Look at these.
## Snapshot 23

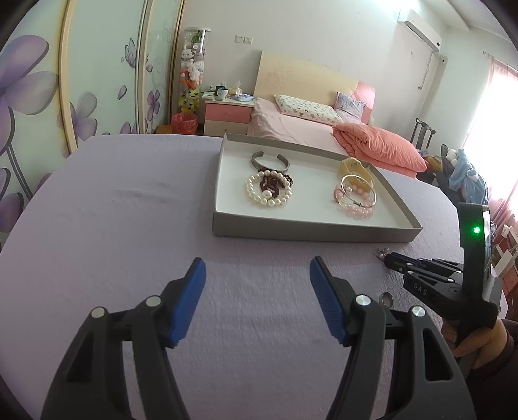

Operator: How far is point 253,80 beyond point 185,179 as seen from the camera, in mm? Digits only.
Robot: 1559
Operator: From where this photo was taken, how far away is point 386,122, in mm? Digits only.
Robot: 2293
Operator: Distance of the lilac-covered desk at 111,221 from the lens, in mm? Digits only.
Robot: 195
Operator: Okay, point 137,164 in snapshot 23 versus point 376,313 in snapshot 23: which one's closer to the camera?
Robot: point 376,313 in snapshot 23
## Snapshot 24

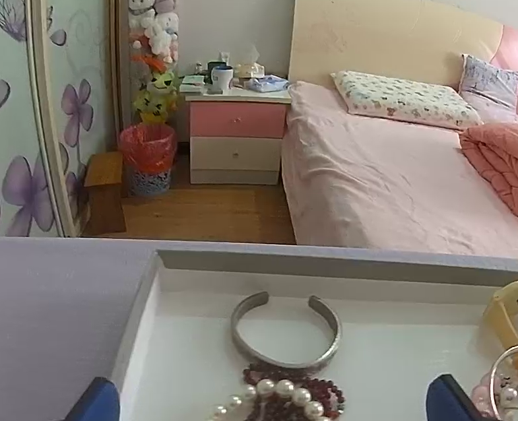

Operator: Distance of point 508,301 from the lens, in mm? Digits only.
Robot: 240
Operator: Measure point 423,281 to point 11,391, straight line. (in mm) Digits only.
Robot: 277
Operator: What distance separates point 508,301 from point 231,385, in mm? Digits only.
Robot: 197
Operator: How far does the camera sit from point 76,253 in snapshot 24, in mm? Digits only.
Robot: 300
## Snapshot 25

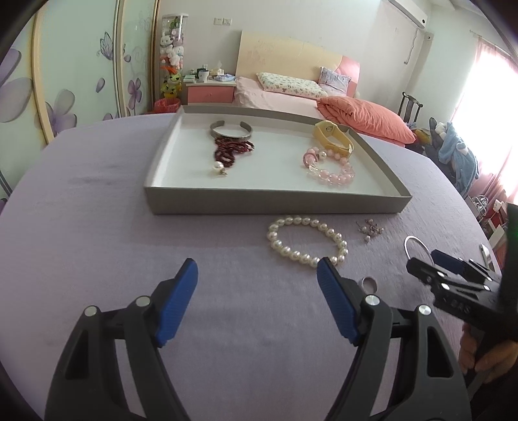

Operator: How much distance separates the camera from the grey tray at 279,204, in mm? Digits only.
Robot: 184
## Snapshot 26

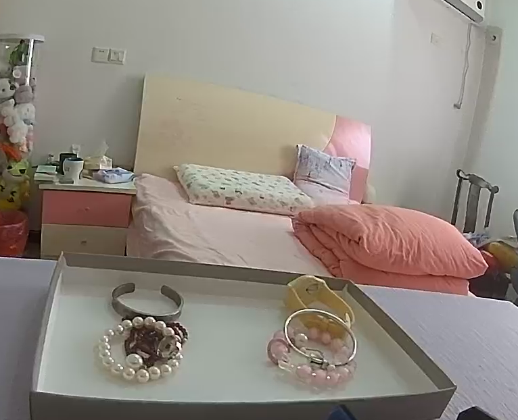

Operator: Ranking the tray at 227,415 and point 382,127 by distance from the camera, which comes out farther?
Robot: point 382,127
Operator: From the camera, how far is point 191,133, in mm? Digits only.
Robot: 2239
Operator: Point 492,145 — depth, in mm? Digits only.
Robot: 2963
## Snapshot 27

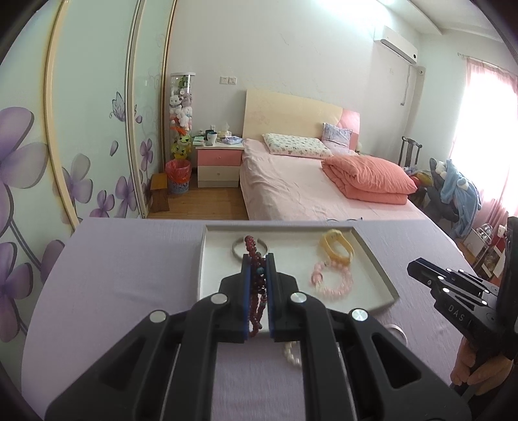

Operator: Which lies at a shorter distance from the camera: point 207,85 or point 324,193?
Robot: point 324,193
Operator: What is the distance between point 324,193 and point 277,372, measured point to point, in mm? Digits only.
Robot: 1232
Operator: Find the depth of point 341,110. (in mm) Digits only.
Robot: 2065
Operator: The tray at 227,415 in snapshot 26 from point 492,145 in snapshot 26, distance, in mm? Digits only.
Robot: 3428
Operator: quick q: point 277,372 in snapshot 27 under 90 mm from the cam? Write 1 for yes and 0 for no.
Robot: 0
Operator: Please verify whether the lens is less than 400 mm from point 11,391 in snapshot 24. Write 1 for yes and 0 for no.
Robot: 1
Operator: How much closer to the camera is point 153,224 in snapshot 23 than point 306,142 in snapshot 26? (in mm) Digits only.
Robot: 2317
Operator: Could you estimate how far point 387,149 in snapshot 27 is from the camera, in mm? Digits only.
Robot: 2544
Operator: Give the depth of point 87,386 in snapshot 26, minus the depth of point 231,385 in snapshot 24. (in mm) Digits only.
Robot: 37
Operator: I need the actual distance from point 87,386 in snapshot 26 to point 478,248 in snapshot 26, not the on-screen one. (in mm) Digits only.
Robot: 2673
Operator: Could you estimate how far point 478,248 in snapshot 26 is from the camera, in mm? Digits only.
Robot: 2417
